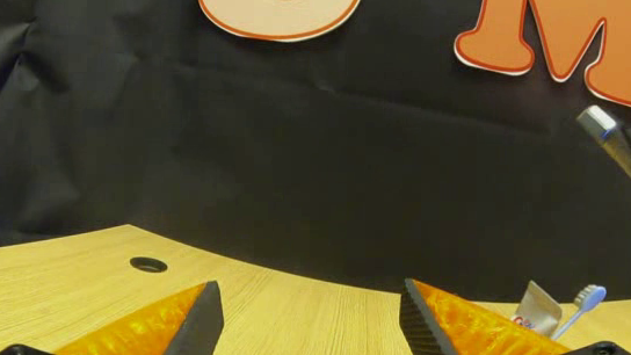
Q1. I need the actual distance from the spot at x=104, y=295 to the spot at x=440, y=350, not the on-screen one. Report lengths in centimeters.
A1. about 46.7 centimeters

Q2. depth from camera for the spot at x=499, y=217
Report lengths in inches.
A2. about 20.1 inches

